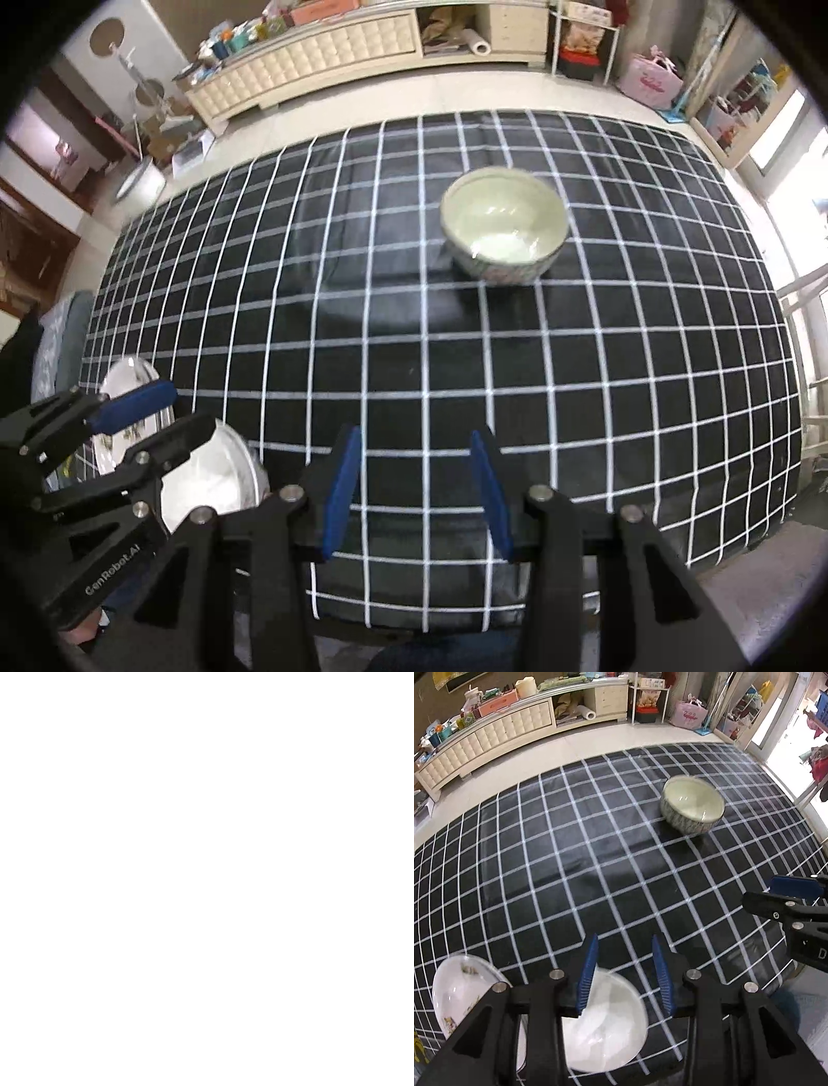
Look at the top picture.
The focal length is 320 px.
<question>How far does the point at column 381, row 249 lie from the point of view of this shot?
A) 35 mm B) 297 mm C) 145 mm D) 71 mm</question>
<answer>B)</answer>
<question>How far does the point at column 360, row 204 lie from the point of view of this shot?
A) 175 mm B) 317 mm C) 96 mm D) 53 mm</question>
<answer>B)</answer>
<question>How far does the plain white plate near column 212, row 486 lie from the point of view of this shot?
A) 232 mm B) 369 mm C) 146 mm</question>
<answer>A)</answer>
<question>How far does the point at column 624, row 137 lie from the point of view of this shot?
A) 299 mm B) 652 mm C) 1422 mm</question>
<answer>A)</answer>
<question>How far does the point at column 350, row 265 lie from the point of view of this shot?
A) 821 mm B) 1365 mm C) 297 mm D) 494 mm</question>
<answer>C)</answer>
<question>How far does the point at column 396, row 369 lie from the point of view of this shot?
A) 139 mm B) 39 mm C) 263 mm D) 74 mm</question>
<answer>C)</answer>
